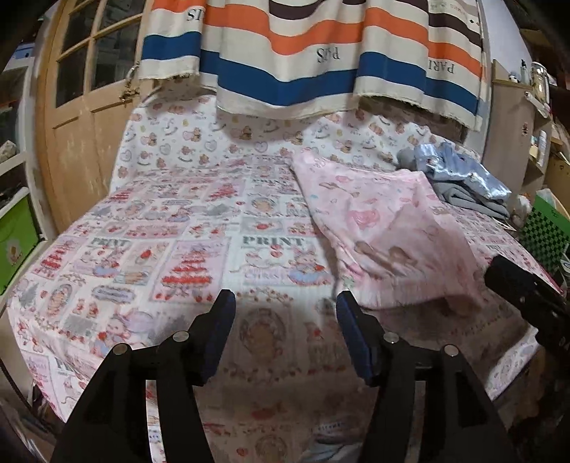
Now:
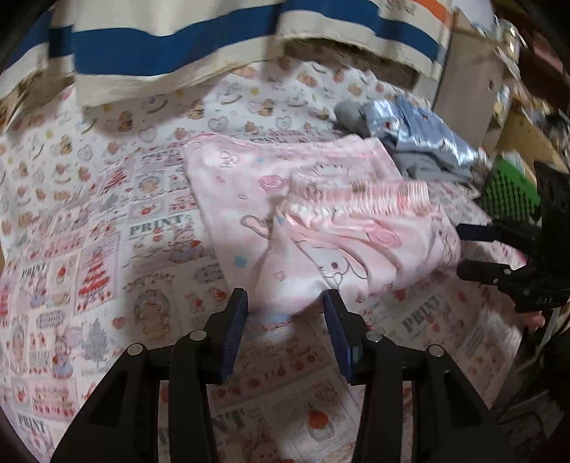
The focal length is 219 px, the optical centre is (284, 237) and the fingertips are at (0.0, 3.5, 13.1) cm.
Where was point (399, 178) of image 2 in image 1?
[436, 202]
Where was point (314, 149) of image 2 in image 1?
[375, 173]
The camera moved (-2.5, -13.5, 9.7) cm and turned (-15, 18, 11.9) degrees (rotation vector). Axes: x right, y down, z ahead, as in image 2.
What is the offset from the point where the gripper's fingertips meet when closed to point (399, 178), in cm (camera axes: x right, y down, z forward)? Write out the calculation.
Match in image 1: (436, 202)
Lens distortion: too large to triangulate
Depth ≈ 26.9 cm
Right of the camera ≈ 16.3 cm
Down from the camera ≈ -8.3 cm
Offset = (right, down, depth) - fingertips = (16.3, -8.3, 26.9) - (0.0, 3.5, 13.1) = (16.3, -11.8, 13.8) cm
Would closing now pinch that exact spot? no
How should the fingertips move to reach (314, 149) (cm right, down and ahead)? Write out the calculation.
Match in image 1: (375, 173)
Lens distortion: too large to triangulate
Depth ≈ 29.9 cm
Right of the camera ≈ 4.4 cm
Down from the camera ≈ -12.9 cm
Offset = (right, down, depth) - fingertips = (4.4, -12.9, 29.9) - (0.0, 3.5, 13.1) = (4.4, -16.4, 16.8) cm
Would closing now pinch that exact spot? no
